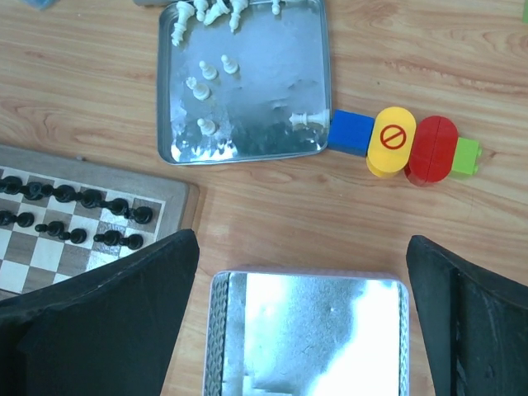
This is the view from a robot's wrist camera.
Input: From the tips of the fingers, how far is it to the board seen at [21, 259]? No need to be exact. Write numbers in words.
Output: thirty-six centimetres
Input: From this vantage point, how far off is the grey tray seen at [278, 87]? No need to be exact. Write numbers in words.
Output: thirty-eight centimetres
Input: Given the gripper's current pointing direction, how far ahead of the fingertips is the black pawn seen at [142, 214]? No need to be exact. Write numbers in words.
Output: twelve centimetres
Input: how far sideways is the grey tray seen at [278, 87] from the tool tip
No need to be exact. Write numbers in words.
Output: left three centimetres
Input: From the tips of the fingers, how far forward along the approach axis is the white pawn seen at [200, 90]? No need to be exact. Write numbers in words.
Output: twenty-four centimetres
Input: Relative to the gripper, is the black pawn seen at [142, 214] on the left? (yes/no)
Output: yes
